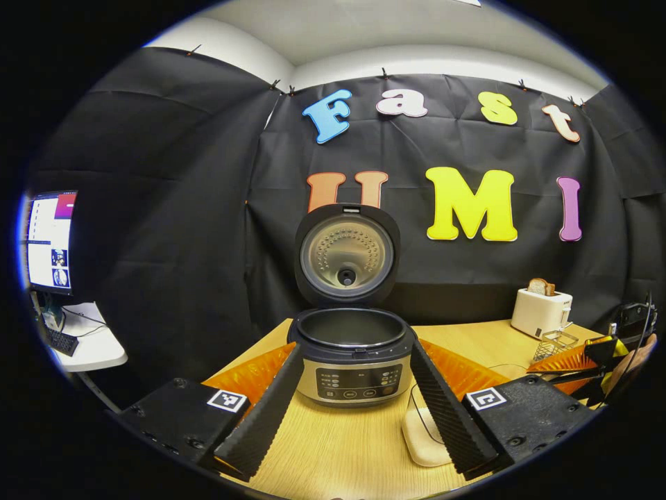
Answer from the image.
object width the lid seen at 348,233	20 centimetres.
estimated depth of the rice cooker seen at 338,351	26 centimetres.
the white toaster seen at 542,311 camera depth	44 centimetres.
